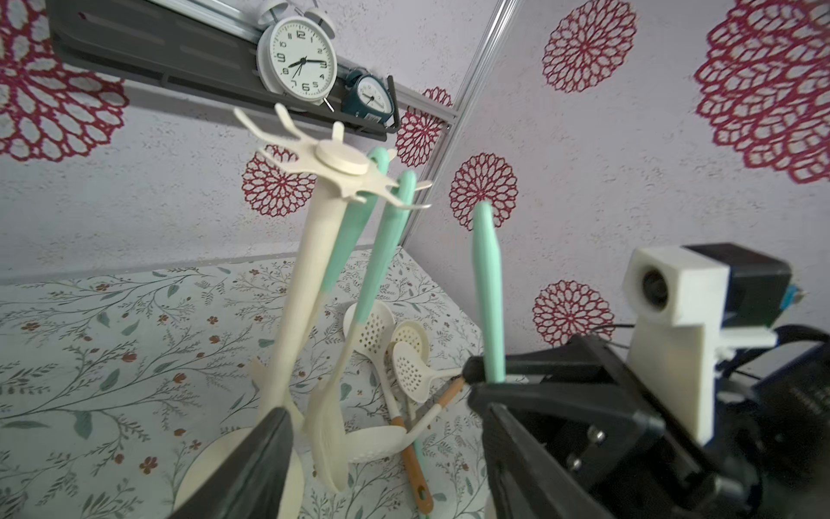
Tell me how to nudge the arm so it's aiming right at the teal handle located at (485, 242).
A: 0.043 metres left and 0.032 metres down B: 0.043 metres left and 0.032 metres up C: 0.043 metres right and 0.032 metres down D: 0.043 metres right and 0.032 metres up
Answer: D
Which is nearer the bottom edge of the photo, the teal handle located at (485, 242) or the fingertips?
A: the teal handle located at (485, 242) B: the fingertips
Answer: B
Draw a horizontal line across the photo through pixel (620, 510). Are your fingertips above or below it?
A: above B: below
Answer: A
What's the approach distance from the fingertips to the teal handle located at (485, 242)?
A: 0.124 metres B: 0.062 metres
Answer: B
